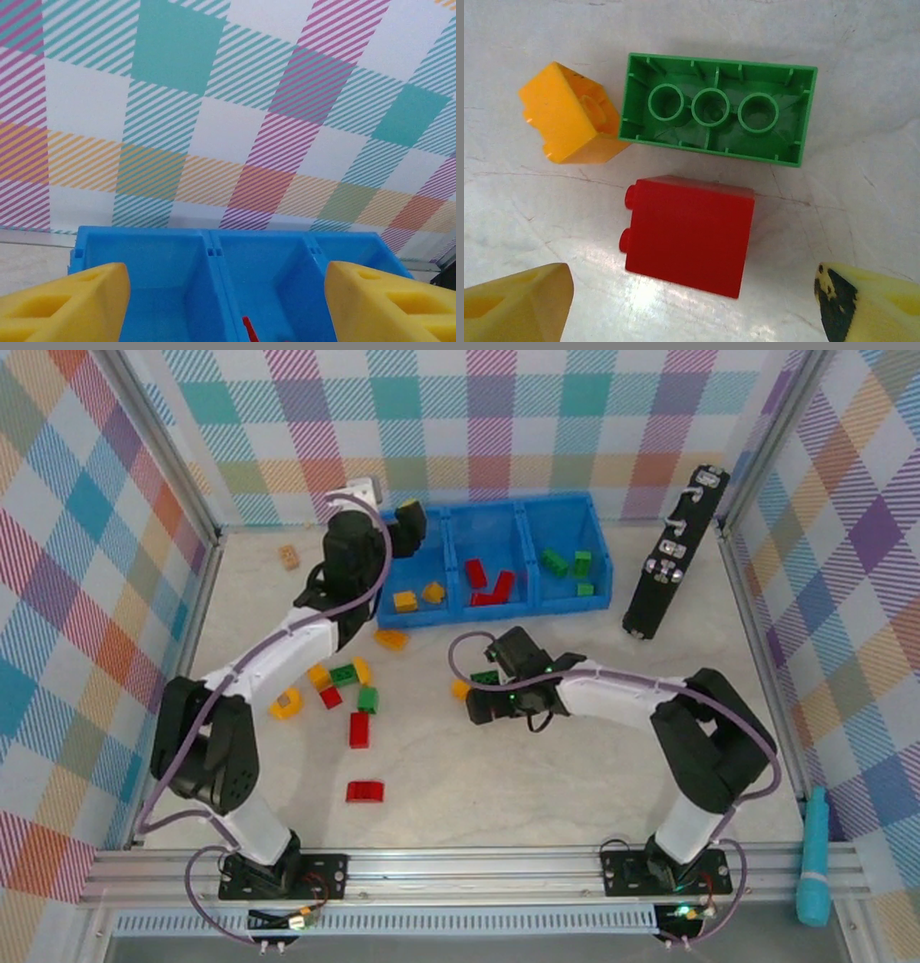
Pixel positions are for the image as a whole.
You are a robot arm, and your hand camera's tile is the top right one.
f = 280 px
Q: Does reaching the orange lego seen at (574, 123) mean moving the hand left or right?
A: Should be left.
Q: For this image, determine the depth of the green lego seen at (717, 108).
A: Around 110 mm.
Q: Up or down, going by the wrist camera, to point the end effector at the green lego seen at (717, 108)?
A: Head up to aim at the green lego seen at (717, 108).
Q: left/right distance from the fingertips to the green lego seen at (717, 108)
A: 10 mm to the right.
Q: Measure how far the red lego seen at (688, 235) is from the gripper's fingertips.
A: 16 mm.
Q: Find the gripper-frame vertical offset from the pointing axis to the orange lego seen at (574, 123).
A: You need 45 mm up.
